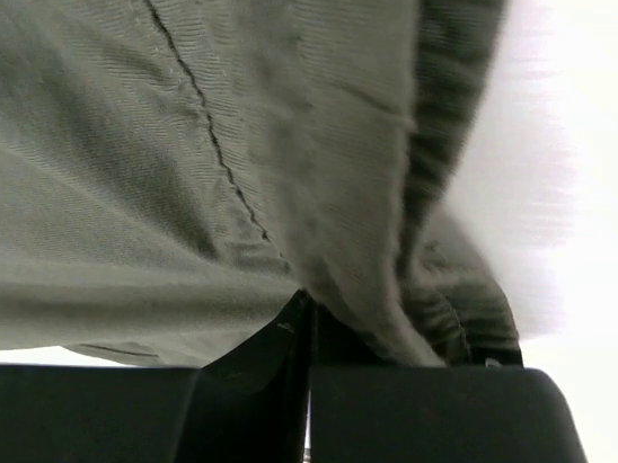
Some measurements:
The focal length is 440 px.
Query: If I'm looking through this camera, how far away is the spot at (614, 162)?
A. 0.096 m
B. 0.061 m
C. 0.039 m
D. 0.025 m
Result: A
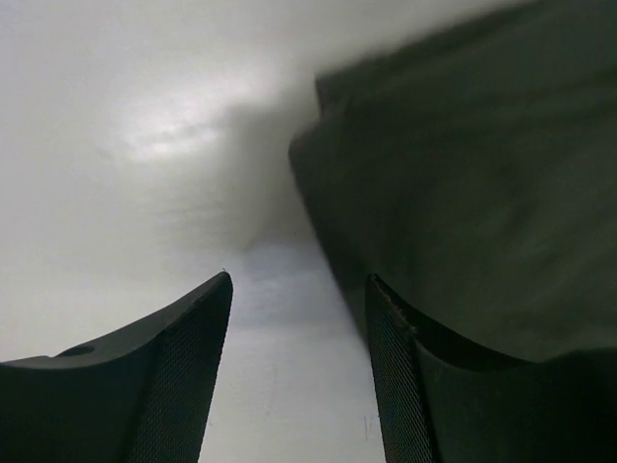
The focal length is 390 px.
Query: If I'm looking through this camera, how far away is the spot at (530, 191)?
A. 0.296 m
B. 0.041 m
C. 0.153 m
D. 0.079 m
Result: C
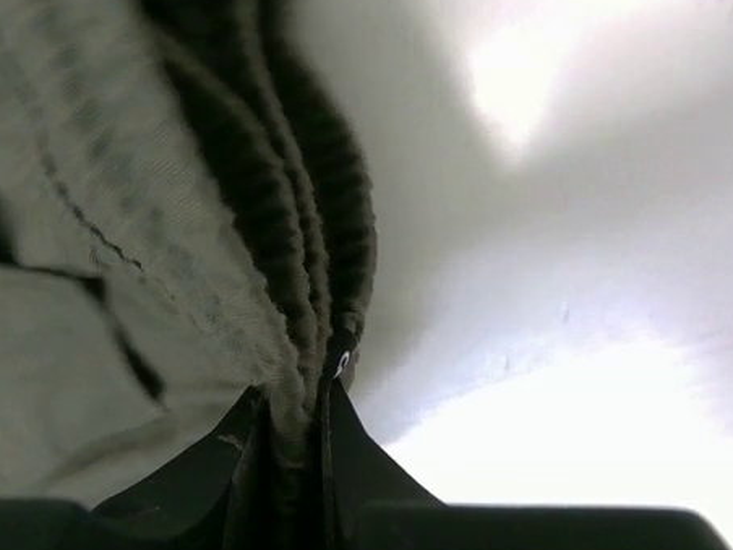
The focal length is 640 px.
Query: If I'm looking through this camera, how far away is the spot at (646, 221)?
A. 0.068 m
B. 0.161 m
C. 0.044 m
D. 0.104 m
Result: B
